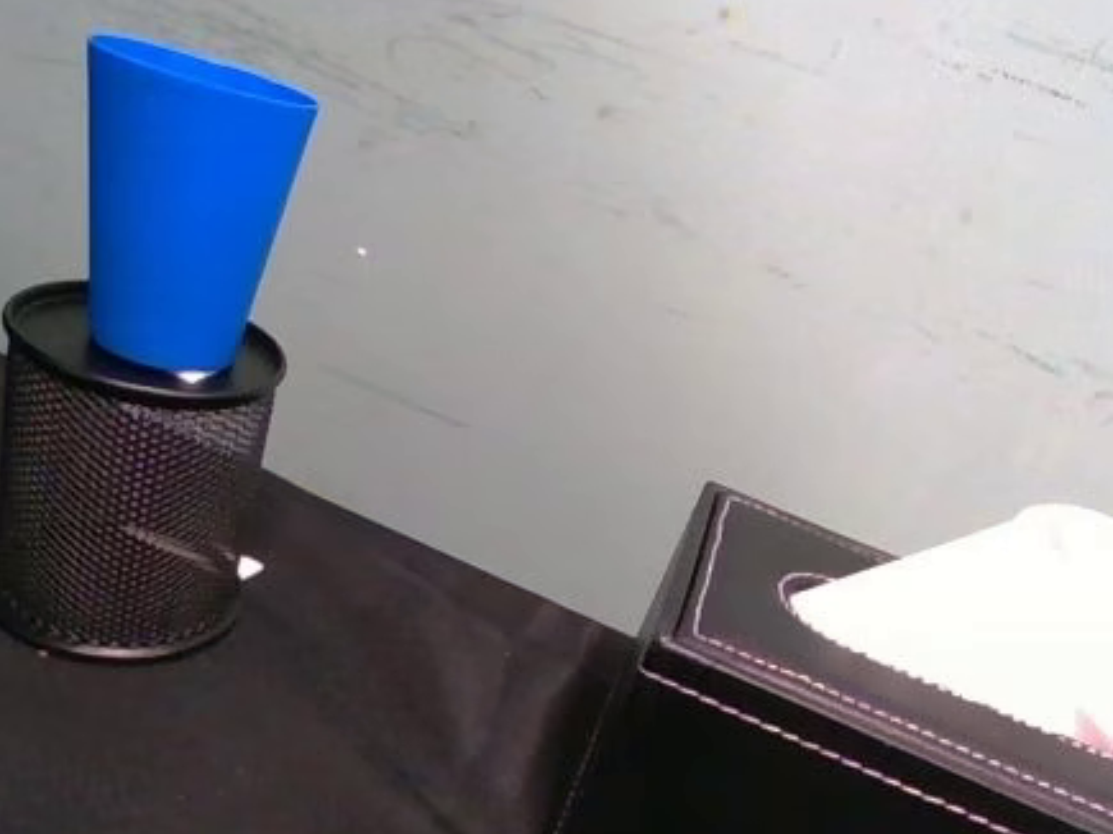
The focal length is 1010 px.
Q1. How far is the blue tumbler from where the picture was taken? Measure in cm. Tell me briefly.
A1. It's roughly 25.9 cm from the lens.

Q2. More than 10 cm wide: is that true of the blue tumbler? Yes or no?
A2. no

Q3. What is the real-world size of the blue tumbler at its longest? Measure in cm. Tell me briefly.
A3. Somewhere around 9.5 cm.

